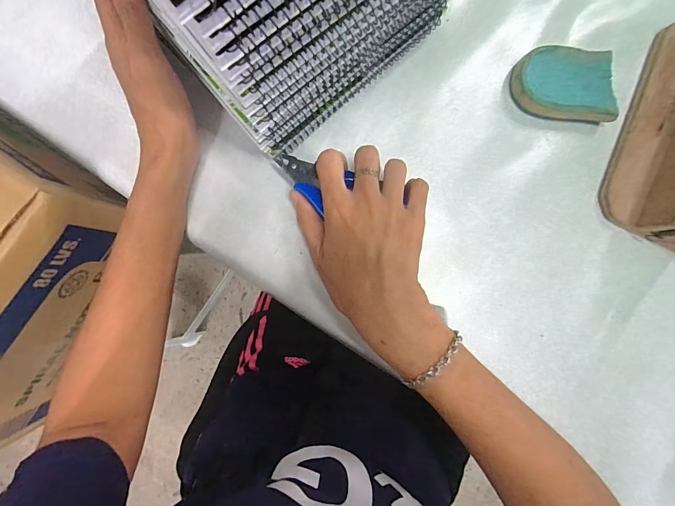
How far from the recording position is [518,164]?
1.036 ft

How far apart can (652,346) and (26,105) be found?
58.0cm

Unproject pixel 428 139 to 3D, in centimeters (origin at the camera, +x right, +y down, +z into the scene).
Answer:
(8.1, -10.1, 31.1)

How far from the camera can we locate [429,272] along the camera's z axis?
0.999ft

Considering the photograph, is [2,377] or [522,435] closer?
[522,435]

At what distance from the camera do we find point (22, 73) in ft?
0.99

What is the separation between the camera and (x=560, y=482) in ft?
0.74

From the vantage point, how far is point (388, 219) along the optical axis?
251 millimetres

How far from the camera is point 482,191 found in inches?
12.32

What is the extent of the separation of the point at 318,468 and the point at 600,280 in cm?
29.5

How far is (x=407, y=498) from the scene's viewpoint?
28.0 centimetres

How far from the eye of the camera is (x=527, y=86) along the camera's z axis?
30.1 centimetres

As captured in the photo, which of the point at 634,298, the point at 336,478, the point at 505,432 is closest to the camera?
the point at 505,432

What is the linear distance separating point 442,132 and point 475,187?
0.188 feet

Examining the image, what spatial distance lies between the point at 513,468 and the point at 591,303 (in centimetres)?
16.6

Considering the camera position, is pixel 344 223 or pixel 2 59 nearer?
pixel 344 223

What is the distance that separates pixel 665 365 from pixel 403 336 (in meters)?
0.26

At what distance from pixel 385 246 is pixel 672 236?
0.25 metres

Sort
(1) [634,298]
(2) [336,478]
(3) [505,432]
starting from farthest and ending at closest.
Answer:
(1) [634,298] > (2) [336,478] > (3) [505,432]

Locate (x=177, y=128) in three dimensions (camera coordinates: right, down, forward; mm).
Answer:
(-115, -89, 252)

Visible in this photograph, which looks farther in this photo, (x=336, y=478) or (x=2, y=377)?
(x=2, y=377)

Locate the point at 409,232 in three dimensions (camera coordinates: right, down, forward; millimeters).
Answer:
(51, -15, 251)

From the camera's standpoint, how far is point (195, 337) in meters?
1.06
